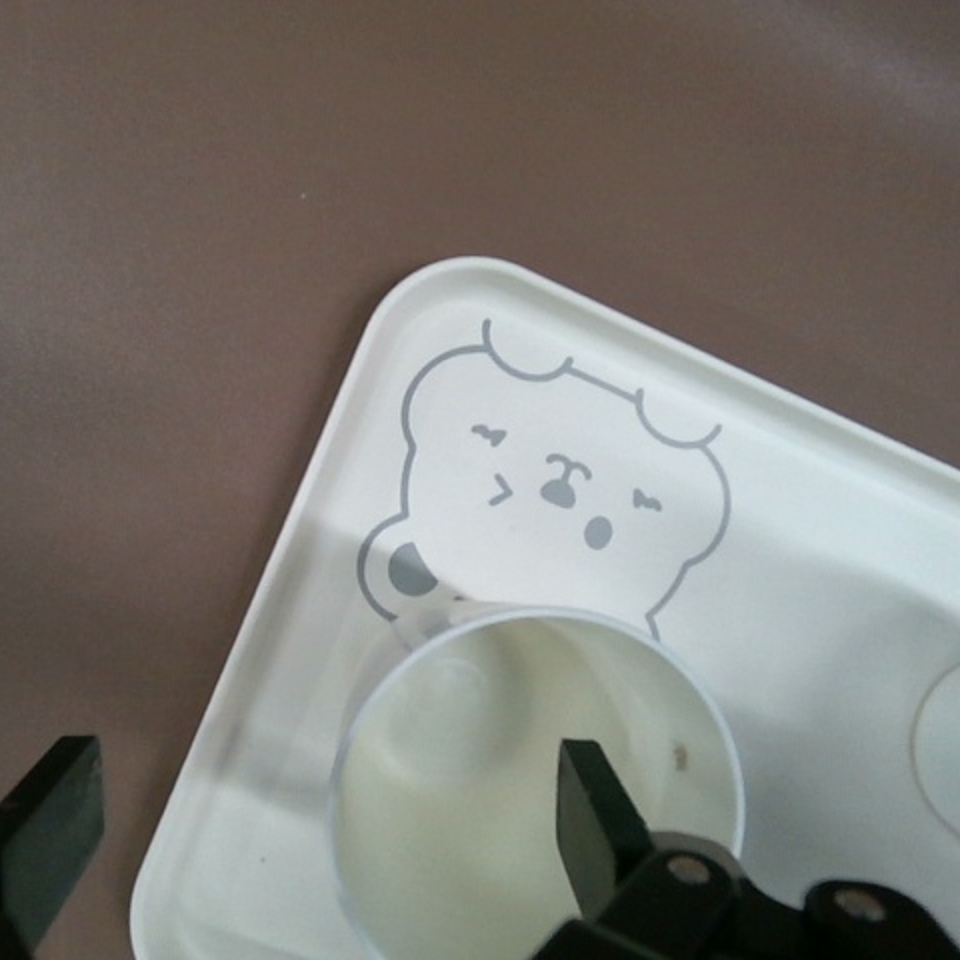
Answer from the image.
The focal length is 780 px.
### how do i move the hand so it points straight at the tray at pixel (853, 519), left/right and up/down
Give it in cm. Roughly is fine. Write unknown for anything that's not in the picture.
15 cm right, 5 cm up

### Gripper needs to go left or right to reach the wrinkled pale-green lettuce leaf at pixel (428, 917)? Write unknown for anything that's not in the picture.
unknown

